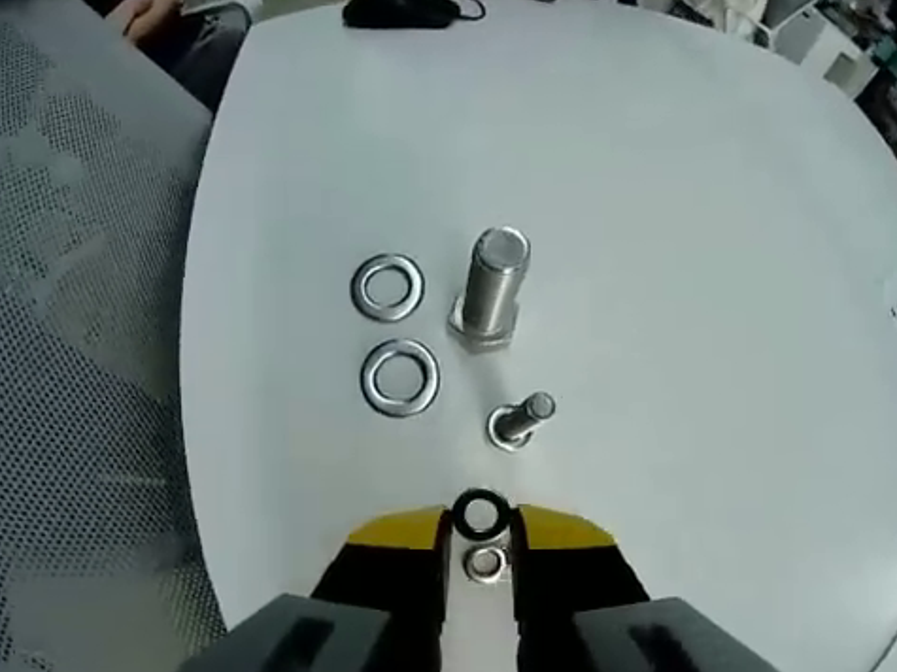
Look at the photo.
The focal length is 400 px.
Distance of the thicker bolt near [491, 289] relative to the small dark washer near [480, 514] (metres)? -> Approximately 0.096 m.
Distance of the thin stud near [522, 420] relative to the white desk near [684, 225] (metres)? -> Approximately 0.186 m.
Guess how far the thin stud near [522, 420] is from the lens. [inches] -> Approximately 5.2 in.
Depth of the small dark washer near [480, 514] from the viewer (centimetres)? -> 16.1 cm or so.
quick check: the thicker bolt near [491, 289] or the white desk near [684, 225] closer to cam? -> The thicker bolt is closer.
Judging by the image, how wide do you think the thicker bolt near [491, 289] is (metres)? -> Somewhere near 0.019 m.
